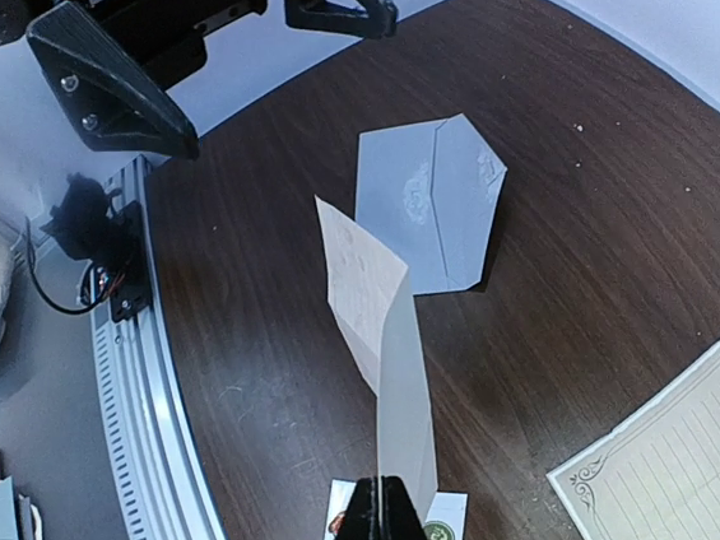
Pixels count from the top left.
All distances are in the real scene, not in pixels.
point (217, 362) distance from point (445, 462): 25.2 cm
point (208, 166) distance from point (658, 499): 65.1 cm
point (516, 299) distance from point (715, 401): 20.4 cm
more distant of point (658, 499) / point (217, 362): point (217, 362)
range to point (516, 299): 36.3 cm
